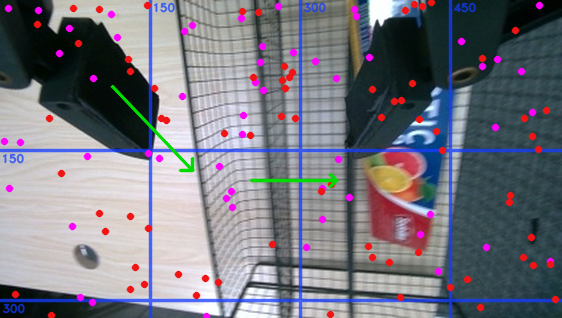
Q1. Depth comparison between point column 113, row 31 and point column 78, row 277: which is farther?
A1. point column 78, row 277

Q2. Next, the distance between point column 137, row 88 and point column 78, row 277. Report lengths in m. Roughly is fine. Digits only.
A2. 0.56

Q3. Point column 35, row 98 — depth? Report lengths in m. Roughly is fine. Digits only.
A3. 0.41

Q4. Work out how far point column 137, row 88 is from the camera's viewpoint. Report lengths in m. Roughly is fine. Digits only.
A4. 0.09

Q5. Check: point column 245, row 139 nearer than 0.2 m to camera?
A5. no

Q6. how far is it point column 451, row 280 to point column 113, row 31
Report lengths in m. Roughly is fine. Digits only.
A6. 0.52

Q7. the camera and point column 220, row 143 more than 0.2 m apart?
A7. yes

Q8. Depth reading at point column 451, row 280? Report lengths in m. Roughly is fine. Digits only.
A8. 0.35

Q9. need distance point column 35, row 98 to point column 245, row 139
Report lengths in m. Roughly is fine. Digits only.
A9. 0.32

